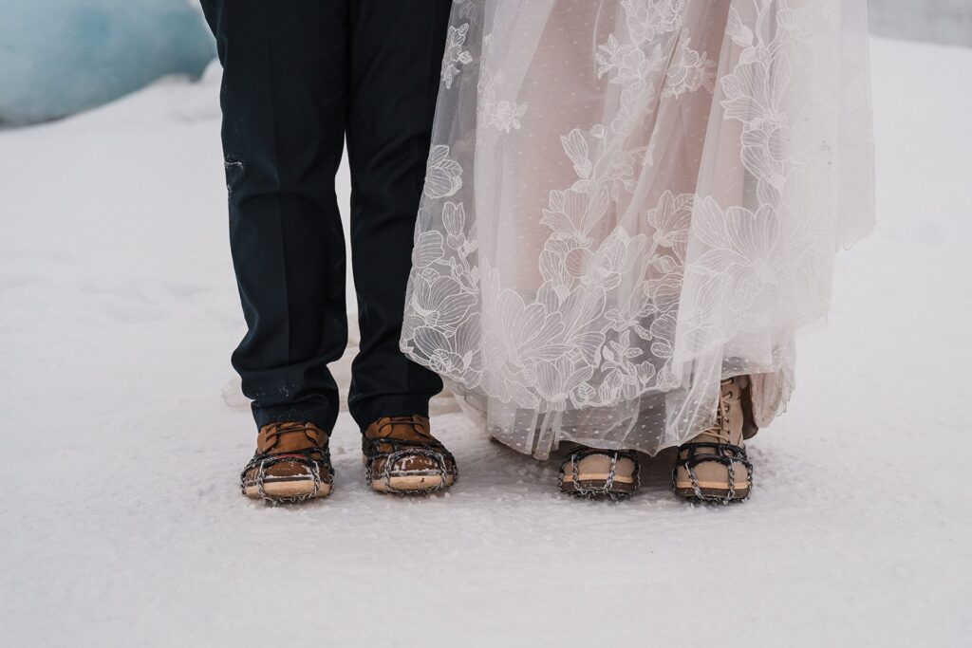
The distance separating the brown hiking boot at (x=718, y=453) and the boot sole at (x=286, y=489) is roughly 0.54 m.
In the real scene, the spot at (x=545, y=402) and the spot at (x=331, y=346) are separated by 0.31 m, point to point.
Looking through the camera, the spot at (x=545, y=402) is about 1.64 m away.
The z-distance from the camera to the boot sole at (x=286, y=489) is 1.60 m.
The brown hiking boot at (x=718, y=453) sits 1.63 m from the camera.
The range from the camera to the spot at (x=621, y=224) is 1.58 m.
